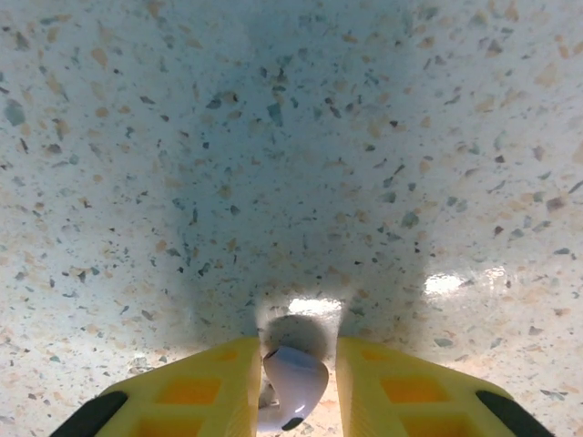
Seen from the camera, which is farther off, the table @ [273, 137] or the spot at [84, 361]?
The spot at [84, 361], by depth.

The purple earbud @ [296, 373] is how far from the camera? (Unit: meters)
Around 0.085 meters.

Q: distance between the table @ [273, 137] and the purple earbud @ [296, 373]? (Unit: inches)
That's roughly 2.2 inches.

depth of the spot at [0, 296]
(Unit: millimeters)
93 millimeters from the camera.

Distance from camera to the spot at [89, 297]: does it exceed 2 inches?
Yes

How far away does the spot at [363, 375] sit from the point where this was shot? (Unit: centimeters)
6.9 centimeters from the camera.

